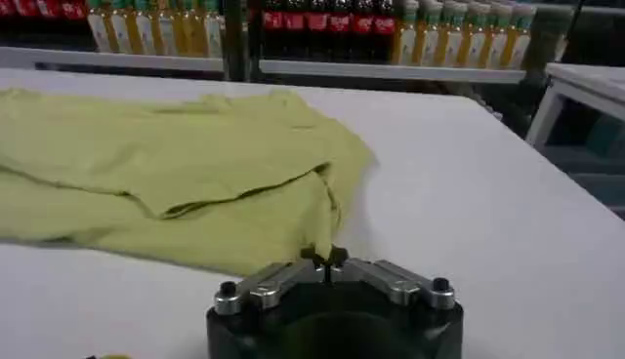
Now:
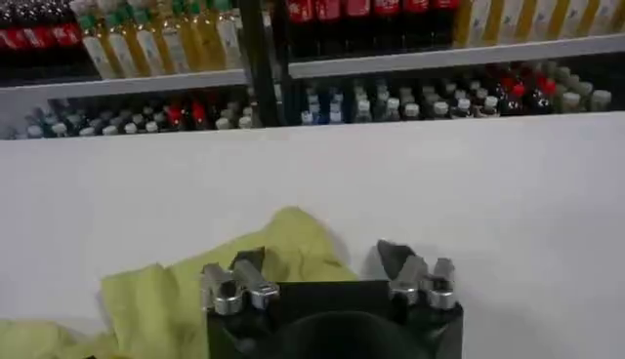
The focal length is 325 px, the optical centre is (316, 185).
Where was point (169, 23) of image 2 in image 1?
[164, 14]
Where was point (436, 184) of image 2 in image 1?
[326, 112]
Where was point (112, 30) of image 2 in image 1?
[115, 12]
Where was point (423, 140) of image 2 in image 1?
[329, 96]
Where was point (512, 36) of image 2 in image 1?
[430, 61]
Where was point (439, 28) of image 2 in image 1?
[378, 48]
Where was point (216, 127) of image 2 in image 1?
hidden
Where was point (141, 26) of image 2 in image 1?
[140, 13]
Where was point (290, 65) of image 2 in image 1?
[261, 61]
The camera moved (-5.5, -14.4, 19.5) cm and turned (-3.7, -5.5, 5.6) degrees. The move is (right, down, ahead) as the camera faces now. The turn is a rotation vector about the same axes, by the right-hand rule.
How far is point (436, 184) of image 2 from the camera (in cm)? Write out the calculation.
Same point in image 1: (326, 112)
Lens distortion: small
Without the rotation = (326, 112) rotated by (3.7, 5.5, -5.6) degrees = (349, 87)
Shift in y = 87 - 184 = -97 px
Pixels from centre = 87 - 185 = -98 px
Depth = (focal length · move down - pixels from centre · move ahead) / shift = (325 · (-14.4) - (-98) · 19.5) / (-97) = (-4680 - (-1911)) / (-97) = -2769 / (-97) = 28.5 cm
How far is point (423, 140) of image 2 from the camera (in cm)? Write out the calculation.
Same point in image 1: (329, 96)
Lens distortion: small
Without the rotation = (329, 96) rotated by (3.7, 5.5, -5.6) degrees = (351, 70)
Shift in x = 351 - 423 = -72 px
Pixels from centre = 351 - 316 = 35 px
Depth = (focal length · move right - pixels from centre · move ahead) / shift = (325 · (-5.5) - 35 · 19.5) / (-72) = (-1787.5 - 682.5) / (-72) = -2470 / (-72) = 34.3 cm
